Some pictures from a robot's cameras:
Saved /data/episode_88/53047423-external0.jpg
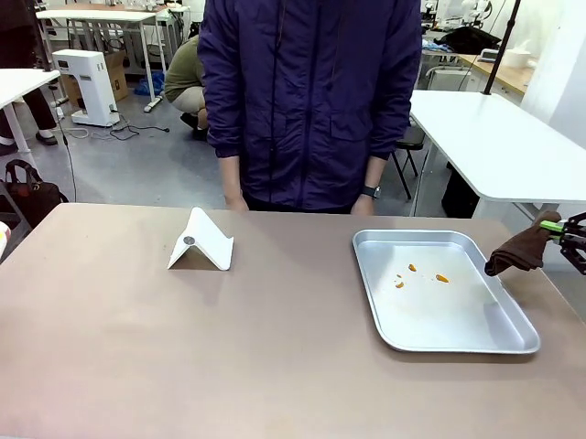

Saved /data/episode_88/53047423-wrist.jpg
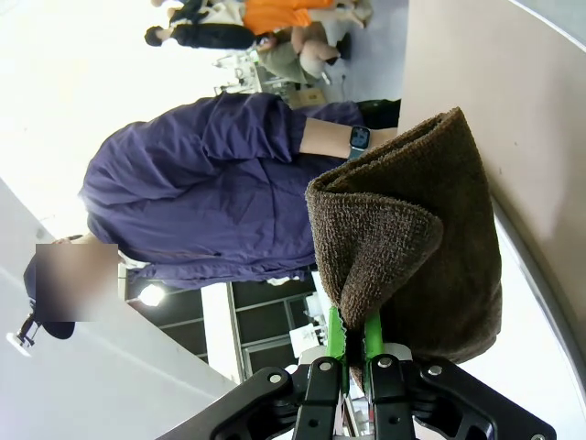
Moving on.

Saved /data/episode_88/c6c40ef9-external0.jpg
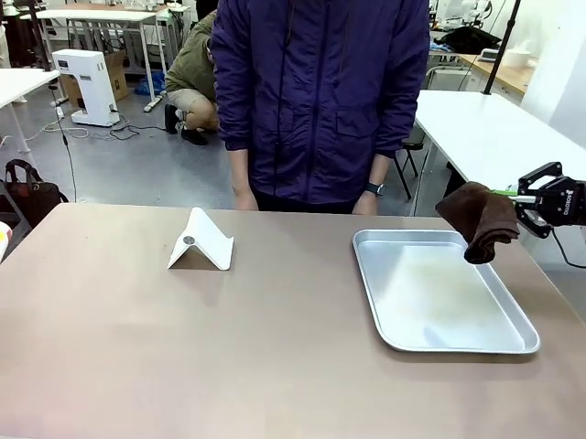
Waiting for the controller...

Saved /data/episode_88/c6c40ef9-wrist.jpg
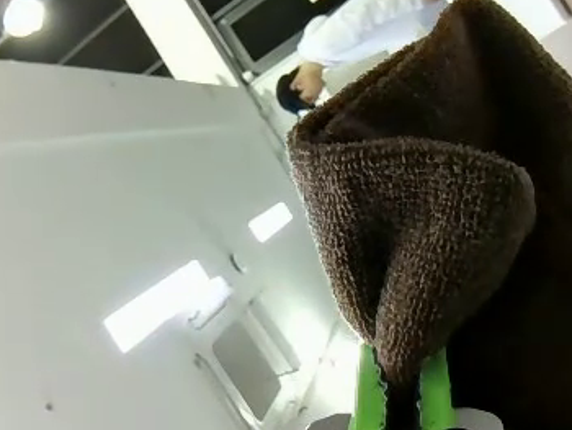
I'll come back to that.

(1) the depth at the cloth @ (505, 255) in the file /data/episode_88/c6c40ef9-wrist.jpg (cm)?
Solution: 12 centimetres
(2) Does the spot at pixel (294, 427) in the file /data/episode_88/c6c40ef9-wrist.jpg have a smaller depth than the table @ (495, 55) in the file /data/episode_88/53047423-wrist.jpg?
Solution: No
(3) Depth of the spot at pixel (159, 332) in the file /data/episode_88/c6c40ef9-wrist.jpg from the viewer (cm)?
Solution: 277 centimetres
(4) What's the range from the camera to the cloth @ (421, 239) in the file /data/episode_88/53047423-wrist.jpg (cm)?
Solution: 11 centimetres
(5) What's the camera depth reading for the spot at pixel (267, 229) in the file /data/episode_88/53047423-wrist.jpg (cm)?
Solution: 70 centimetres
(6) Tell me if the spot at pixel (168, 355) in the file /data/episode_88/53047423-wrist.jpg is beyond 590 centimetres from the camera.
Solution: No
